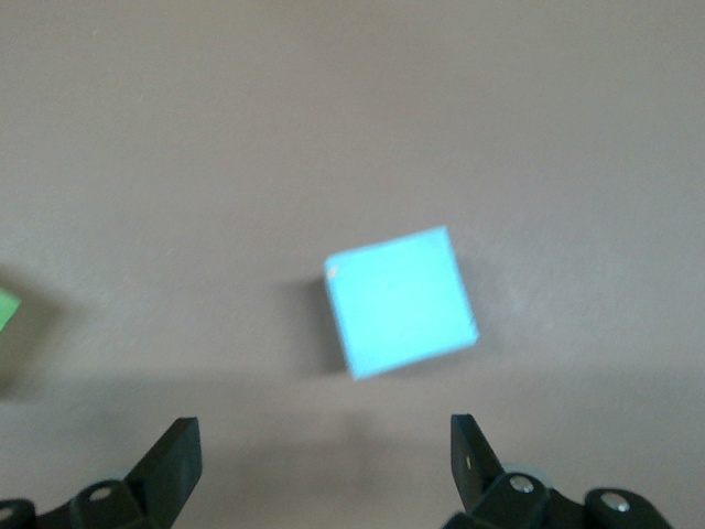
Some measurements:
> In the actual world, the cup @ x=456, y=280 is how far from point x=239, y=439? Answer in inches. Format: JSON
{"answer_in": null}
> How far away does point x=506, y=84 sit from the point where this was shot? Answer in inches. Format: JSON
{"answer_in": 11.4}
